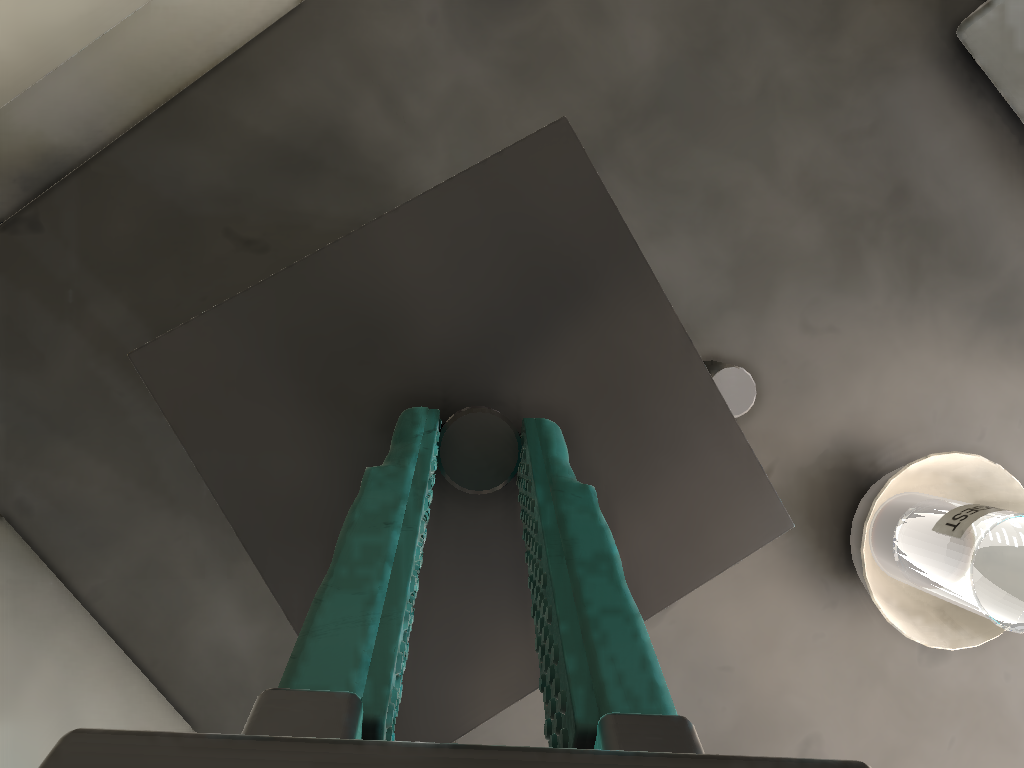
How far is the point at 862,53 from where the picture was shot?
338mm

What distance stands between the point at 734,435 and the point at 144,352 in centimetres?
18.0

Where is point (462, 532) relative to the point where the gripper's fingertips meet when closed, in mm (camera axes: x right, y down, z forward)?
(-5, 29, 6)

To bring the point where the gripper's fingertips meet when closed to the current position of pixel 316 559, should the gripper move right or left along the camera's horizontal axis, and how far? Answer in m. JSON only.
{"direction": "left", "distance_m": 0.049}

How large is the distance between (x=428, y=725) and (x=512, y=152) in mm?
177

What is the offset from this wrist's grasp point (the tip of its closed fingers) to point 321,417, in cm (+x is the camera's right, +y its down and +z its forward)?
(-4.7, -0.6, 0.3)

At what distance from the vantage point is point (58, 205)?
11.66 inches

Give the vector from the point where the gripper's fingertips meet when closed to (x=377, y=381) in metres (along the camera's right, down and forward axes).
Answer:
(-0.031, -0.017, 0.004)

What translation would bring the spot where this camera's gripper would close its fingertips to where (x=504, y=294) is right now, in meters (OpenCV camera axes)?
(0.007, -0.044, 0.008)

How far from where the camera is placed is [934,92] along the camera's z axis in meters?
0.342

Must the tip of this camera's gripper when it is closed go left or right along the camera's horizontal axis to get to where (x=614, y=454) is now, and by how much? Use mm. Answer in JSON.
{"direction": "right", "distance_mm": 42}

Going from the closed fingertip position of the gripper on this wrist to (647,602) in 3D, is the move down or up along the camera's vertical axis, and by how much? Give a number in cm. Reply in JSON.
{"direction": "down", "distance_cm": 5.2}

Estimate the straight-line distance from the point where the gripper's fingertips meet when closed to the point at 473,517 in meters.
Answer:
0.026

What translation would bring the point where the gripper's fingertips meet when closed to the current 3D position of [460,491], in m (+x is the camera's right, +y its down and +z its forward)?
(-0.006, 0.017, 0.006)

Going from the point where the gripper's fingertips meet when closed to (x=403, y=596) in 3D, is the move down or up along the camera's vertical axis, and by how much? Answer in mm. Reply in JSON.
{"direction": "down", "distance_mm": 17}

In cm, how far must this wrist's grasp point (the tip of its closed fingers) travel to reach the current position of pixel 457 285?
4.7

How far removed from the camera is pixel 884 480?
303mm

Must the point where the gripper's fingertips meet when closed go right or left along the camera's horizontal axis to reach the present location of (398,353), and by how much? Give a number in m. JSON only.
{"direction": "left", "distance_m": 0.025}

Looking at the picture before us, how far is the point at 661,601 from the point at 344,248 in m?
0.146

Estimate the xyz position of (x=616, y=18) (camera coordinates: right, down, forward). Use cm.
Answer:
(6.0, -20.9, 32.5)
